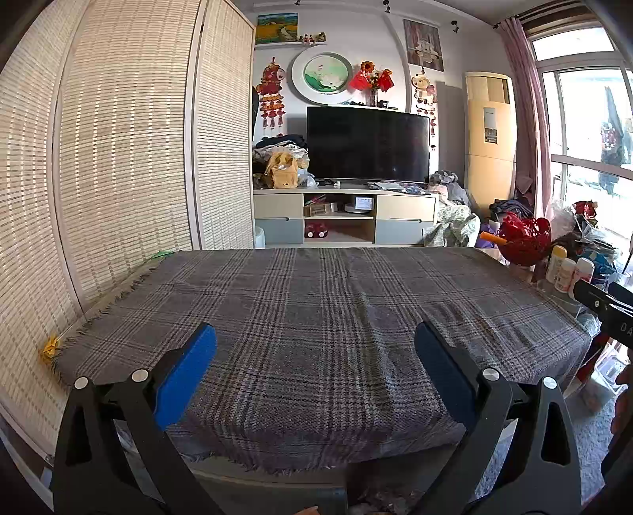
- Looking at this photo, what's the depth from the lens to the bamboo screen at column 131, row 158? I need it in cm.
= 50.8
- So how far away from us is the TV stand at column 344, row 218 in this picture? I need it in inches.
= 67.4
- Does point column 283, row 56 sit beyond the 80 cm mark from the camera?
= yep
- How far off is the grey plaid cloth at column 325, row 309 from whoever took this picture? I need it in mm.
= 402
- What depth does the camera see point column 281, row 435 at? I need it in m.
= 0.194
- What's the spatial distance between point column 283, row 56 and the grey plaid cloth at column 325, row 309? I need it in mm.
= 2312
